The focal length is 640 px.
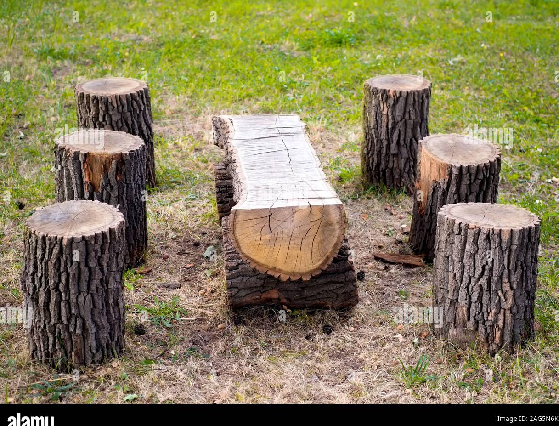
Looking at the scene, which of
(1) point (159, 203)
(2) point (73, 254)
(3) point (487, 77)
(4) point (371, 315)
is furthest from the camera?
(3) point (487, 77)

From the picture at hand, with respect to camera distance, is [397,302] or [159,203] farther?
[159,203]

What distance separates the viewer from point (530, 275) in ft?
12.2

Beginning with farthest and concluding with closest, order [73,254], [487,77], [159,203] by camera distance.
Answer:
1. [487,77]
2. [159,203]
3. [73,254]

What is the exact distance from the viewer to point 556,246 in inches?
200

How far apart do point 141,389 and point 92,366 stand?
0.33m

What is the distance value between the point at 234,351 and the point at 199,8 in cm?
815

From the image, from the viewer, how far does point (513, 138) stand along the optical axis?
275 inches

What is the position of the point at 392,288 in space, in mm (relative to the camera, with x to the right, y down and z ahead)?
(819, 552, 4656)

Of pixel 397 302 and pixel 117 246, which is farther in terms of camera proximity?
pixel 397 302

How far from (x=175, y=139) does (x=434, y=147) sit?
3137 mm

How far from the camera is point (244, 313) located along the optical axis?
422 cm

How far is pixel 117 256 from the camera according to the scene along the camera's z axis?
11.9ft

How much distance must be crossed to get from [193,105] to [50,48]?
101 inches

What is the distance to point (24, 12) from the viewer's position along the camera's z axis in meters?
9.82

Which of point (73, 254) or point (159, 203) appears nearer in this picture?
point (73, 254)

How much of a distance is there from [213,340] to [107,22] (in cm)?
729

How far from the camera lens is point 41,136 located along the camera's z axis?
6.69m

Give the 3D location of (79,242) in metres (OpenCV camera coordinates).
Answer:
(-1.06, 0.16, 3.39)

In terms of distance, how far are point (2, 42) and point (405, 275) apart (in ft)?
22.3

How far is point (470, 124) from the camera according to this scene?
7.21 m

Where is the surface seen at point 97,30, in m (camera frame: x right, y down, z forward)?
(-2.73, -2.74, 9.65)

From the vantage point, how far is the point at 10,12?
9615 millimetres
